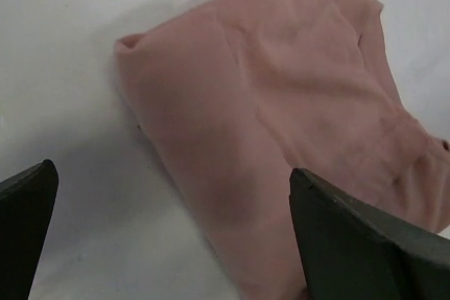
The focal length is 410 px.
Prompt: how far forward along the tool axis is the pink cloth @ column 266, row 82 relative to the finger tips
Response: Approximately 100 mm.

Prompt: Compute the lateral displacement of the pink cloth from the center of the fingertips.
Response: Right 53 mm.

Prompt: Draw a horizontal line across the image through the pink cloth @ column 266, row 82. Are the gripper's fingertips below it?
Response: Yes.

